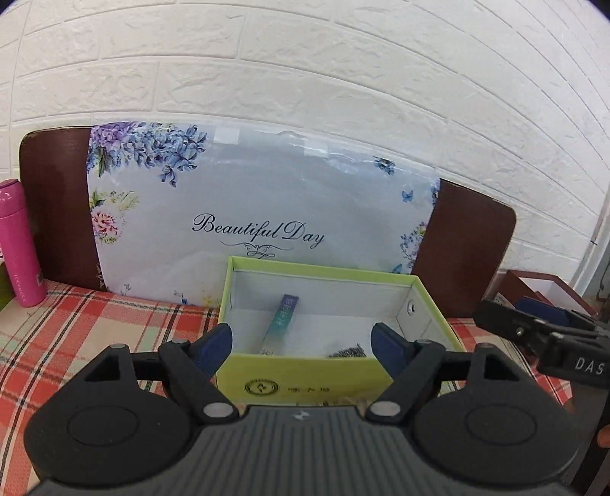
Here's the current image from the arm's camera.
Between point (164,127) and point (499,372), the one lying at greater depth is point (164,127).
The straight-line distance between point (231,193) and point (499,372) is 322 mm.
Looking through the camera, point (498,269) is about 488 mm away.
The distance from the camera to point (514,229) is 446 mm.
